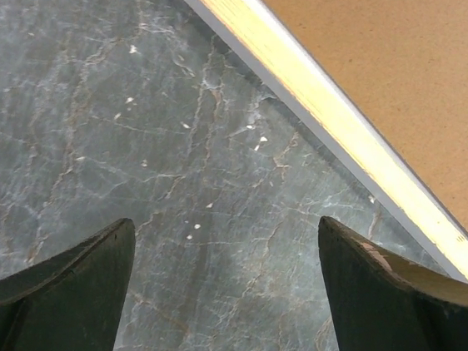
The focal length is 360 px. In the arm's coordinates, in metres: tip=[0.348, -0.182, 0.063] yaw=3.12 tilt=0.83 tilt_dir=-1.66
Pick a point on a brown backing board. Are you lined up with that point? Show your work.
Brown backing board: at (448, 55)
Going straight down, the gripper lands at: (219, 209)
Error right in the picture ≈ 0.127 m
Error up in the picture ≈ 0.086 m
Picture right, in the arm's axes = (cos(yaw), sin(yaw)) = (cos(3.12), sin(3.12)) = (-1.000, 0.022)
Picture up, in the arm's axes = (-sin(yaw), cos(yaw)) = (-0.022, -1.000)
Move = error right × picture right + error up × picture up = 0.127 × (-1.000, 0.022) + 0.086 × (-0.022, -1.000) = (-0.129, -0.083) m
New position = tip + move = (0.348, -0.182) + (-0.129, -0.083) = (0.219, -0.265) m
Distance to move = √((-0.129)² + (-0.083)²) = 0.153 m
Lined up (within 0.02 m)? 0.153 ≥ 0.02, so no
